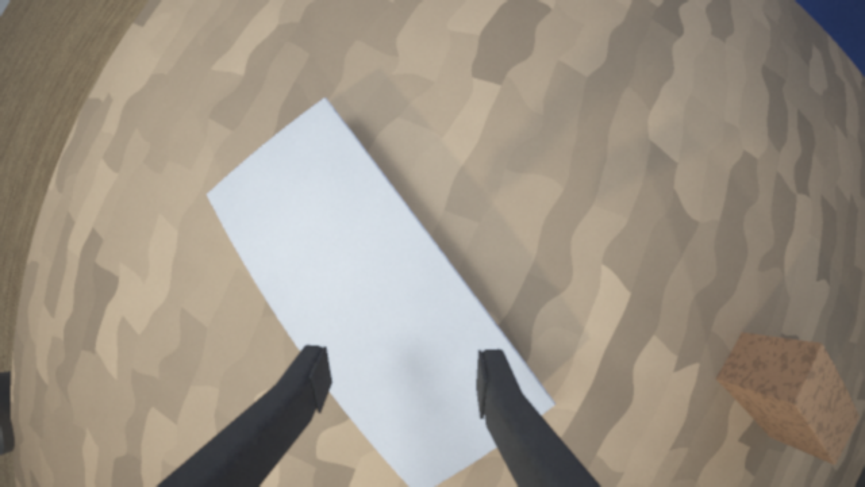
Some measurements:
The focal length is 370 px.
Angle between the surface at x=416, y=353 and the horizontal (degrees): 0°
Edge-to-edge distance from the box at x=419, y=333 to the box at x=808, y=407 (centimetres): 11 centimeters
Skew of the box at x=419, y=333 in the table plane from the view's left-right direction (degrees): 53°
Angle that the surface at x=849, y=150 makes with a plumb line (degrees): 90°
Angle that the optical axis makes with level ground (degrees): 84°
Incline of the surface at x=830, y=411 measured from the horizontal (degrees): 0°
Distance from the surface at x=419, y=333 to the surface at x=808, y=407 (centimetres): 20 centimeters
